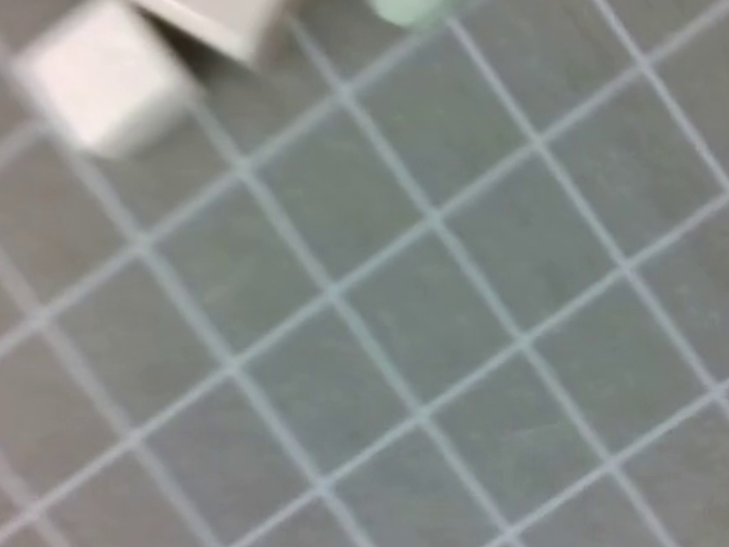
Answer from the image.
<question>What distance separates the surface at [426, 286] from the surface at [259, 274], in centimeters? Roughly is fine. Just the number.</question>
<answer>5</answer>
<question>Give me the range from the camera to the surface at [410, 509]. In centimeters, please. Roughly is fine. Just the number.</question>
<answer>32</answer>
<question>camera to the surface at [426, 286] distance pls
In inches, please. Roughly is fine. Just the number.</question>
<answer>13</answer>
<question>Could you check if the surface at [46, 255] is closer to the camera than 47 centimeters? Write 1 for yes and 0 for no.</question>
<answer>1</answer>
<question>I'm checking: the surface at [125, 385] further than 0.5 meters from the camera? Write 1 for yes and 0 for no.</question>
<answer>0</answer>
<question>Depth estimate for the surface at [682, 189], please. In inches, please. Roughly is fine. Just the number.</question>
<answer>12</answer>
